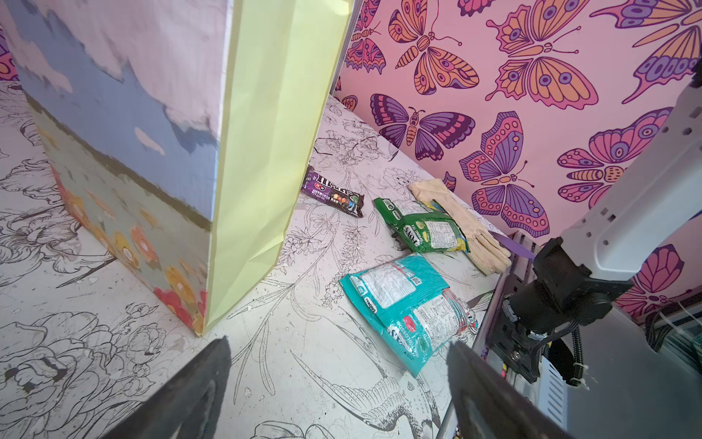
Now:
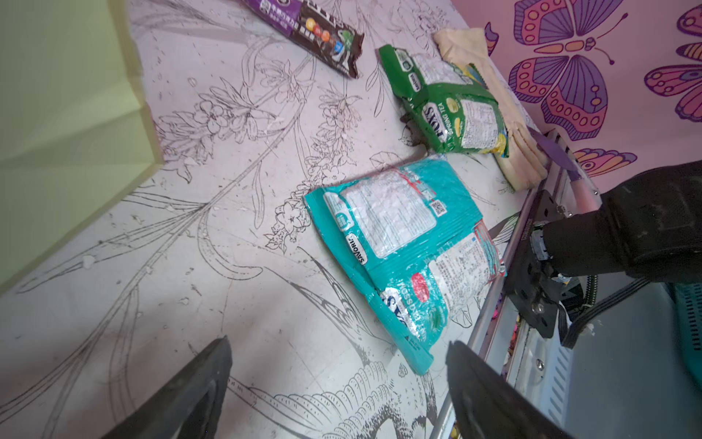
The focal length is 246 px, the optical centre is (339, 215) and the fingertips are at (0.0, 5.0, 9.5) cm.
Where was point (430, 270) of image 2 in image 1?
[414, 314]
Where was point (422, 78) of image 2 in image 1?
[400, 212]
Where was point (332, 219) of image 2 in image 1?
[355, 290]
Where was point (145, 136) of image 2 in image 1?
[276, 253]
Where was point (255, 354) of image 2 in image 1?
[321, 360]
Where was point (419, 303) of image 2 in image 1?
[410, 333]
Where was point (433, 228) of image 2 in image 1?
[413, 291]
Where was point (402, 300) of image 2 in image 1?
[399, 332]
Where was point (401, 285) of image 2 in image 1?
[398, 323]
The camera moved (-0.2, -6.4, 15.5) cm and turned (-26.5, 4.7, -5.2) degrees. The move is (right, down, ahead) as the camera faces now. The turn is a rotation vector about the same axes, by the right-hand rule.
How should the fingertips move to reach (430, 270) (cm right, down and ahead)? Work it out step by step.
In image 1: (414, 314)
Lens distortion: small, but non-square pixels can throw off triangulation
Depth ≈ 17.3 cm
Right of the camera ≈ 6.4 cm
Down from the camera ≈ 3.7 cm
From the fingertips = (right, down, depth) − fingertips = (6.4, 3.7, 17.3) − (0.0, 5.0, 9.5) = (6.4, -1.3, 7.8) cm
Would the fingertips close on that exact spot? no
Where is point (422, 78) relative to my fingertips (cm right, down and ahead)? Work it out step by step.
In image 1: (400, 212)
Lens distortion: small
Corrected for the turn = (400, 212) rotated by (26.5, -4.7, 5.2) degrees = (390, 96)
Disparity in x = 390 − 422 = -32 px
Pixels from centre = 390 − 339 = 51 px
Depth = (focal length × move right − pixels from centre × move ahead) / disparity = (246 × (-0.2) − 51 × 15.5) / (-32) = (-49.2 − 790.5) / (-32) = -839.7 / (-32) = 26.2 cm
Right of the camera ≈ 8.9 cm
Down from the camera ≈ -13.6 cm
From the fingertips = (right, down, depth) − fingertips = (8.9, -13.6, 26.2) − (0.0, 5.0, 9.5) = (8.9, -18.6, 16.7) cm
Would the fingertips close on that exact spot? no
